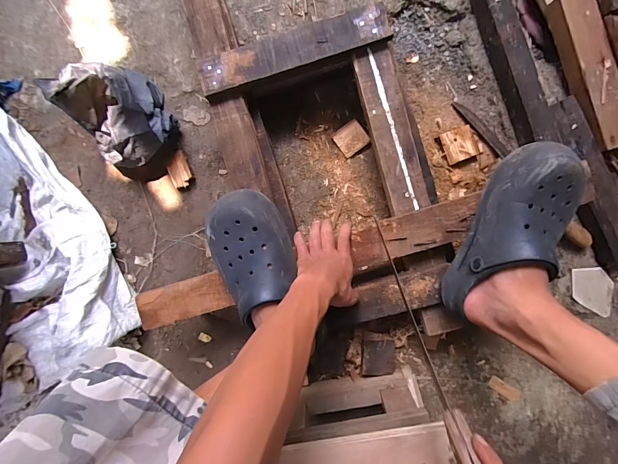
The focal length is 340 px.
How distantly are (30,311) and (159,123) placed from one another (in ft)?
1.547

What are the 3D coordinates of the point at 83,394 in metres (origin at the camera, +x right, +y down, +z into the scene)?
(-0.163, 0.117, 0.245)

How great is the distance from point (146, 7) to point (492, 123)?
0.741 metres

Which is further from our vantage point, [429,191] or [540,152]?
[429,191]

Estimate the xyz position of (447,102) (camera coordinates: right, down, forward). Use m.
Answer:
(0.278, -0.259, 0.675)

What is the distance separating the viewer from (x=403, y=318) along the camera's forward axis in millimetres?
669

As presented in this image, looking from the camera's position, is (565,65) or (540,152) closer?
(540,152)

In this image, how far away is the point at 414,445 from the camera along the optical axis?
416 mm

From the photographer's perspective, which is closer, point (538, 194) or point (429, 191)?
point (538, 194)

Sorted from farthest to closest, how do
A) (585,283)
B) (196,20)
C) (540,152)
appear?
(585,283), (196,20), (540,152)

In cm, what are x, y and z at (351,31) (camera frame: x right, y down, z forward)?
(6.8, -32.3, 54.4)

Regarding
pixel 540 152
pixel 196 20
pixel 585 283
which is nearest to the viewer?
pixel 540 152

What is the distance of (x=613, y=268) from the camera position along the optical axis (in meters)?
0.666

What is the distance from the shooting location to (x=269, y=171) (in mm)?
623

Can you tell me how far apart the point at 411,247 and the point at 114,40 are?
28.01 inches

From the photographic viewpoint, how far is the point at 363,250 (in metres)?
0.533

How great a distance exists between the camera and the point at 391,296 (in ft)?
1.818

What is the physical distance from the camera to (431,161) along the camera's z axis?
665mm

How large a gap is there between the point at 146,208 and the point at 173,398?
0.499 m

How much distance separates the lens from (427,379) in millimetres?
672

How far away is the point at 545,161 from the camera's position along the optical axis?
417mm

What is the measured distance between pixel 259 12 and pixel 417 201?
492mm

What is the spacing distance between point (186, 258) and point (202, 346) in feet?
0.642
